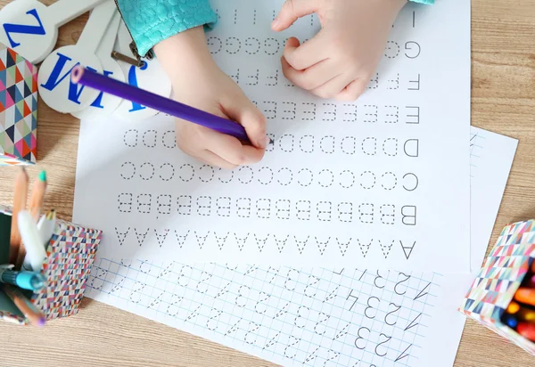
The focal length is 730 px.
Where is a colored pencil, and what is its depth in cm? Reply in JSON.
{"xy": [158, 101], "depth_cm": 43.6}
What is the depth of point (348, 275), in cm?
56.0
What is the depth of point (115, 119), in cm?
57.3
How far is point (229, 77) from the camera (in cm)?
57.3
